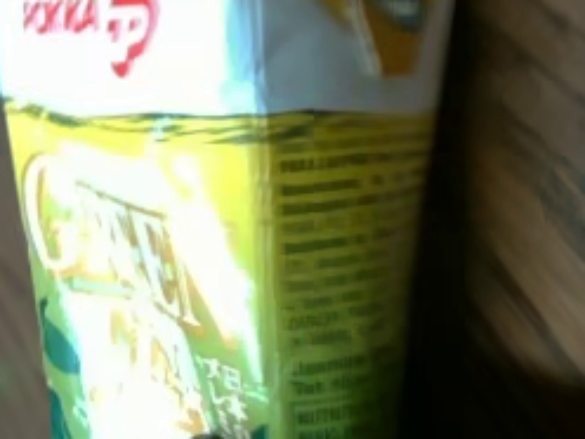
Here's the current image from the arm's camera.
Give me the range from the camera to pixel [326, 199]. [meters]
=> ~0.079 m
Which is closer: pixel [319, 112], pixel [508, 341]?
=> pixel [319, 112]
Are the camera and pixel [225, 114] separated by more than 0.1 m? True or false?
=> false
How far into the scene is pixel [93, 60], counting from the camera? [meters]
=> ~0.092 m
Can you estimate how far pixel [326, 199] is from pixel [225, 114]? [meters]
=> ~0.014 m
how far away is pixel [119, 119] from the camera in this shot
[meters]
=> ~0.090 m
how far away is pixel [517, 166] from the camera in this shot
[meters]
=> ~0.099 m
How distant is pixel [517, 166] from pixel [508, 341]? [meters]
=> ~0.024 m
